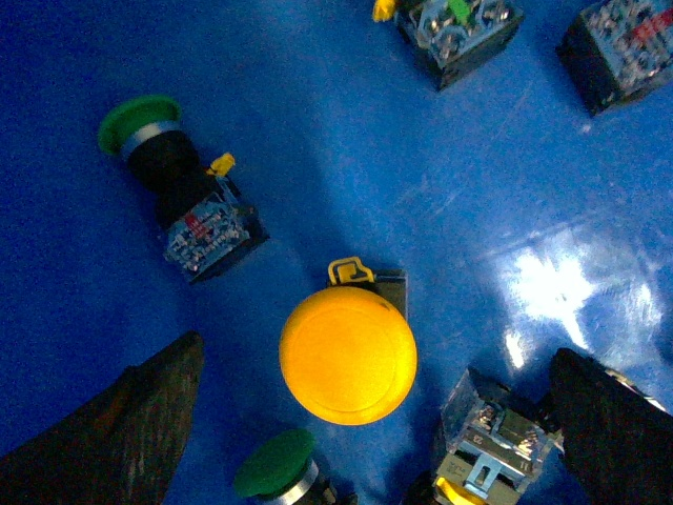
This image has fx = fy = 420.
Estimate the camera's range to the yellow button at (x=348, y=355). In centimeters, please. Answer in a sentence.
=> Along the camera's viewing axis, the yellow button at (x=348, y=355) is 10.8 cm out.
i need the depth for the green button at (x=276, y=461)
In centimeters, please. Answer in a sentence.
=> The green button at (x=276, y=461) sits 17.2 cm from the camera.
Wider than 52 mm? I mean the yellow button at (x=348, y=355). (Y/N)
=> N
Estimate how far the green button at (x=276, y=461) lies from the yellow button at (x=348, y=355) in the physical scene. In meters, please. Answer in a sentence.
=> The actual distance between the yellow button at (x=348, y=355) and the green button at (x=276, y=461) is close to 0.092 m.
